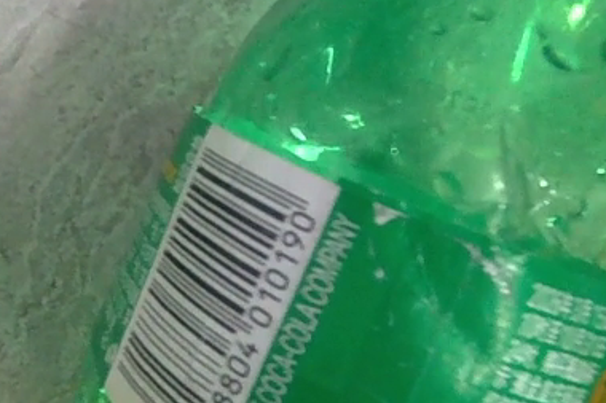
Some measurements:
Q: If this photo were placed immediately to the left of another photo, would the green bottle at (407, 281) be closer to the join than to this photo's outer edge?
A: Yes.
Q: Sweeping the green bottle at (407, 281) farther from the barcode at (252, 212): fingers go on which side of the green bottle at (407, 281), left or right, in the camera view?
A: Left.
